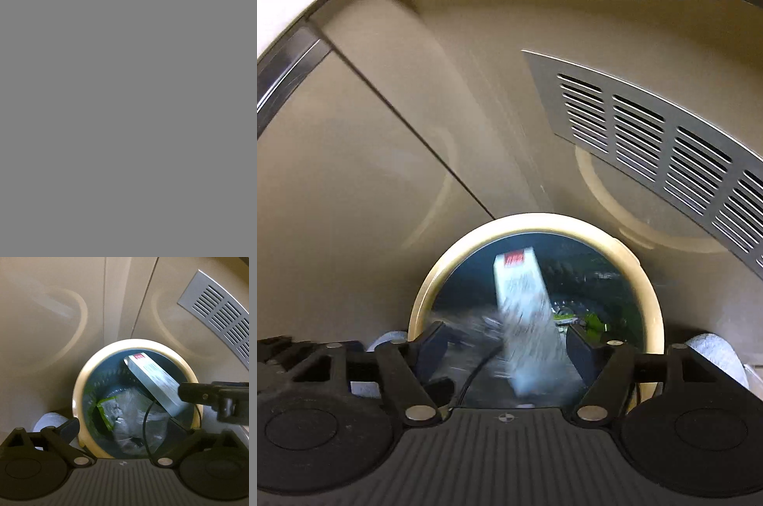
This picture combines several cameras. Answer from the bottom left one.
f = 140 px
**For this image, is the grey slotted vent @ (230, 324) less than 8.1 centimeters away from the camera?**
No.

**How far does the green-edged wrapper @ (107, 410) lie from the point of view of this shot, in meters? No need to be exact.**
It's roughly 0.50 meters from the lens.

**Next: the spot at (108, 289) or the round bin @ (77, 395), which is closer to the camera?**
Going with the spot at (108, 289).

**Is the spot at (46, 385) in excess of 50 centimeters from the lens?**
No.

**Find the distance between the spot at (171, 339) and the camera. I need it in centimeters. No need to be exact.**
It's 30 centimeters away.

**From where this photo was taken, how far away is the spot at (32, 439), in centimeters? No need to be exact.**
That's 8 centimeters.

